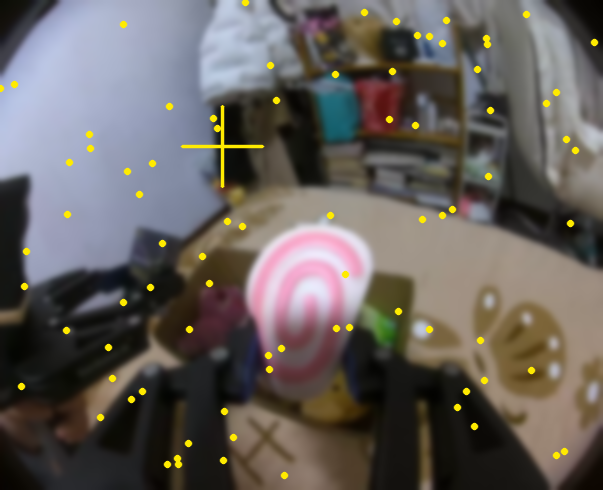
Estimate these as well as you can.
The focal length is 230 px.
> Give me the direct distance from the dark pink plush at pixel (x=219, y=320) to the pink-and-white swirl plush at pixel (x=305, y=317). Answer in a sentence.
As the crow flies, the dark pink plush at pixel (x=219, y=320) to the pink-and-white swirl plush at pixel (x=305, y=317) is 21.1 centimetres.
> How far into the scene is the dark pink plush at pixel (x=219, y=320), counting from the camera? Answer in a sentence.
Judging by eye, the dark pink plush at pixel (x=219, y=320) is 26.4 centimetres from the camera.
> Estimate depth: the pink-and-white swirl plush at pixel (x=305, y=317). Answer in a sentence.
The pink-and-white swirl plush at pixel (x=305, y=317) has a depth from the camera of 8.9 centimetres.
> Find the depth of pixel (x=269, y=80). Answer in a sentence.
Relative to the camera, pixel (x=269, y=80) sits at a depth of 70.9 centimetres.
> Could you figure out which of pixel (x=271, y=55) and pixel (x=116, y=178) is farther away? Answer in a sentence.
Between pixel (x=271, y=55) and pixel (x=116, y=178), the one lying at greater depth is pixel (x=116, y=178).
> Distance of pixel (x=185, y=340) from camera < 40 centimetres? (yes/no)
yes
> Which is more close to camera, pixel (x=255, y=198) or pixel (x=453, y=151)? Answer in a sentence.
Between pixel (x=255, y=198) and pixel (x=453, y=151), the one more in the foreground is pixel (x=255, y=198).
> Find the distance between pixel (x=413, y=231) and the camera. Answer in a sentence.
From where the picture was taken, pixel (x=413, y=231) is about 40.1 centimetres away.
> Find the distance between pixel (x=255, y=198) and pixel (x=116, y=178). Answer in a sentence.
Between pixel (x=255, y=198) and pixel (x=116, y=178), the distance is 79.0 centimetres.
